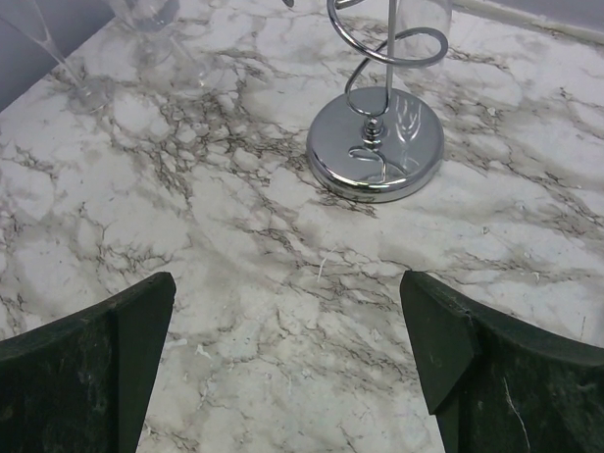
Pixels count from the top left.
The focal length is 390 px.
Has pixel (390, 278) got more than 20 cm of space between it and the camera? Yes
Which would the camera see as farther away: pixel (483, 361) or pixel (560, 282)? Pixel (560, 282)
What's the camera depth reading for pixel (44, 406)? 7.3 cm
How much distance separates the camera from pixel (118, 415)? 10.2 cm
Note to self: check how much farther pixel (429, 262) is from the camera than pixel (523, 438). 28.6 cm
